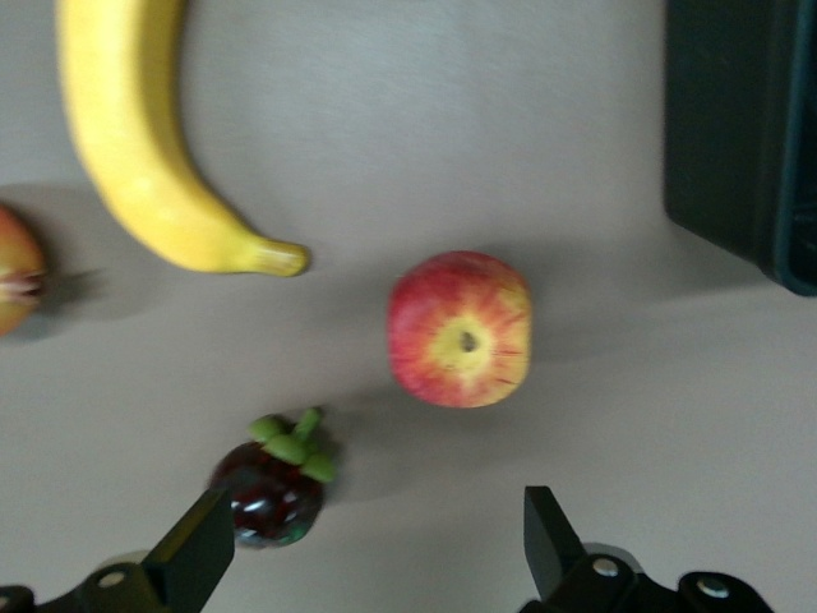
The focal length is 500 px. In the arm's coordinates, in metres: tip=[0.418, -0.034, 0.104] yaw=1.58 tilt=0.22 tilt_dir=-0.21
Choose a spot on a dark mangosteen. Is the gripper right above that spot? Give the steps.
Dark mangosteen: pixel (275, 485)
Spot straight below the gripper: (404, 361)
Error right in the image: about -0.062 m
Error up in the image: about -0.047 m
Image right, in the arm's axes = (cos(yaw), sin(yaw)) = (cos(1.58), sin(1.58)) = (-0.009, 1.000)
Image up, in the arm's axes = (-sin(yaw), cos(yaw)) = (-1.000, -0.009)
Move = error right * image right + error up * image up = -0.062 * (-0.009, 1.000) + (-0.047) * (-1.000, -0.009) = (0.048, -0.062) m
New position = tip + move = (0.418, -0.034) + (0.048, -0.062) = (0.466, -0.096) m
Distance to move = sqrt(0.048^2 + (-0.062)^2) = 0.078 m
Lined up (within 0.02 m)? 0.078 >= 0.02, so no
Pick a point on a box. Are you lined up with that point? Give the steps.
Box: pixel (741, 127)
Spot straight below the gripper: (404, 361)
Error right in the image: about 0.122 m
Error up in the image: about 0.117 m
Image right, in the arm's axes = (cos(yaw), sin(yaw)) = (cos(1.58), sin(1.58)) = (-0.009, 1.000)
Image up, in the arm's axes = (-sin(yaw), cos(yaw)) = (-1.000, -0.009)
Move = error right * image right + error up * image up = 0.122 * (-0.009, 1.000) + 0.117 * (-1.000, -0.009) = (-0.118, 0.121) m
New position = tip + move = (0.418, -0.034) + (-0.118, 0.121) = (0.300, 0.087) m
Distance to move = sqrt((-0.118)^2 + 0.121^2) = 0.169 m
Lined up (within 0.02 m)? 0.169 >= 0.02, so no
